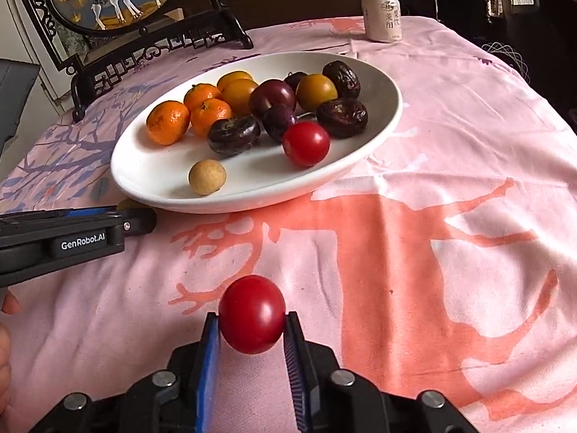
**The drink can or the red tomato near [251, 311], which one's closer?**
The red tomato

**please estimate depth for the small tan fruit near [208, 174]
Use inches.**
Roughly 7.6 inches

